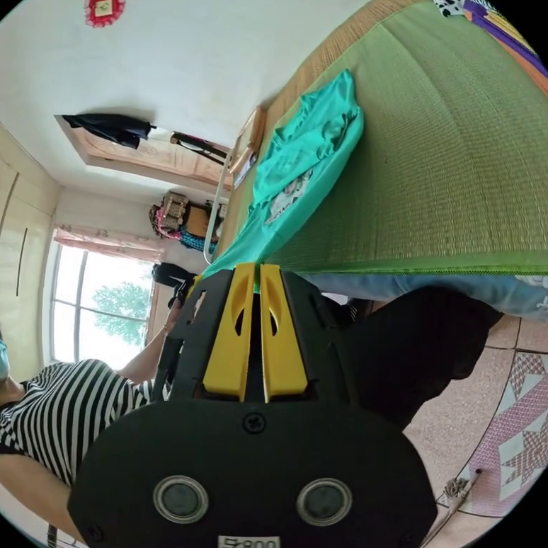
[INFO] closest between point (x=111, y=338) and point (x=175, y=139): point (x=175, y=139)
[INFO] farther from lens, point (x=415, y=158) or point (x=213, y=166): point (x=213, y=166)
[INFO] distant one of point (x=129, y=212), point (x=168, y=170): point (x=129, y=212)
[INFO] viewer distance to point (x=102, y=248): 2.6 meters
[INFO] Euclidean distance point (x=111, y=338) to point (x=213, y=166): 3.6 meters
